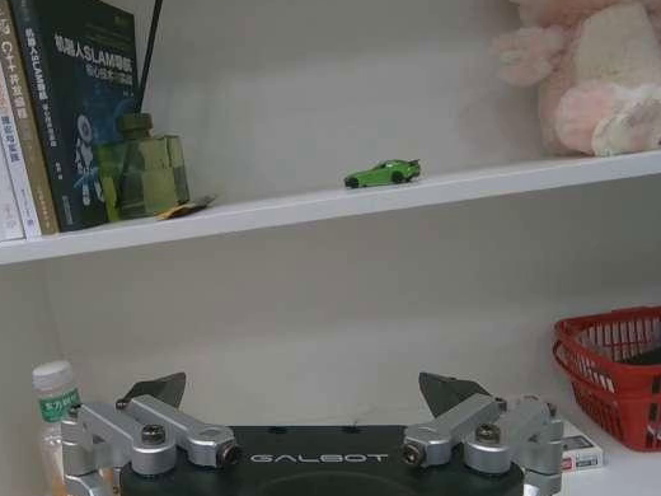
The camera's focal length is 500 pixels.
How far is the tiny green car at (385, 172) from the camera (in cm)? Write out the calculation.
Real span: about 7.6 cm
Edges: (348, 177), (420, 169)
Span in the image = sqrt((420 - 348)^2 + (177 - 169)^2) = 72 px
Depth = focal length * real span / span in the image = 500 * 7.6 / 72 = 52.8 cm
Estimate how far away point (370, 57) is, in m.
0.654
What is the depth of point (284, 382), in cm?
75.1
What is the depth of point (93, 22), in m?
0.576
